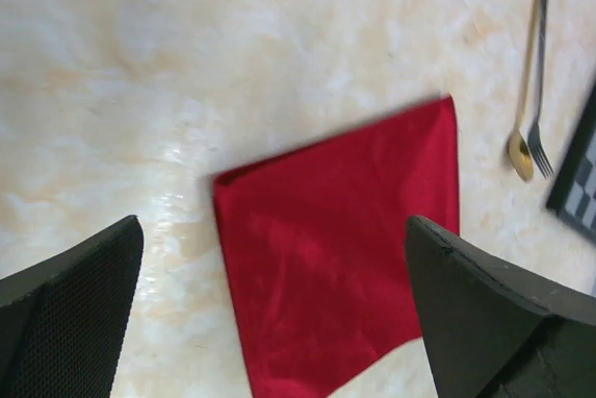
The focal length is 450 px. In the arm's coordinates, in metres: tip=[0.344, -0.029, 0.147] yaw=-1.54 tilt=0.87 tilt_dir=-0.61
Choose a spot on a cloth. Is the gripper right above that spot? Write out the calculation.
Cloth: at (313, 206)
Spot straight below the gripper: (140, 164)
Offset right in the picture ≈ 0.129 m
Offset up in the picture ≈ -0.046 m
Picture right, in the arm's axes = (cos(yaw), sin(yaw)) = (cos(-1.54), sin(-1.54)) = (0.031, -1.000)
Picture up, in the arm's axes = (-sin(yaw), cos(yaw)) = (1.000, 0.031)
Move = offset right × picture right + offset up × picture up = 0.129 × (0.031, -1.000) + (-0.046) × (1.000, 0.031) = (-0.042, -0.130) m
New position = tip + move = (0.344, -0.029) + (-0.042, -0.130) = (0.302, -0.159) m
Length of the move = √((-0.042)² + (-0.130)²) = 0.137 m
Lined up (within 0.02 m)? 0.137 ≥ 0.02, so no
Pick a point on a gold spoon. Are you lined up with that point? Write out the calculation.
Gold spoon: at (518, 149)
Spot straight below the gripper: (140, 164)
Offset right in the picture ≈ 0.412 m
Offset up in the picture ≈ -0.027 m (measured in the arm's xy plane; from this camera angle, the point appears above the landing spot)
Picture right, in the arm's axes = (cos(yaw), sin(yaw)) = (cos(-1.54), sin(-1.54)) = (0.031, -1.000)
Picture up, in the arm's axes = (-sin(yaw), cos(yaw)) = (1.000, 0.031)
Move = offset right × picture right + offset up × picture up = 0.412 × (0.031, -1.000) + (-0.027) × (1.000, 0.031) = (-0.014, -0.413) m
New position = tip + move = (0.344, -0.029) + (-0.014, -0.413) = (0.330, -0.442) m
Length of the move = √((-0.014)² + (-0.413)²) = 0.413 m
Lined up (within 0.02 m)? 0.413 ≥ 0.02, so no
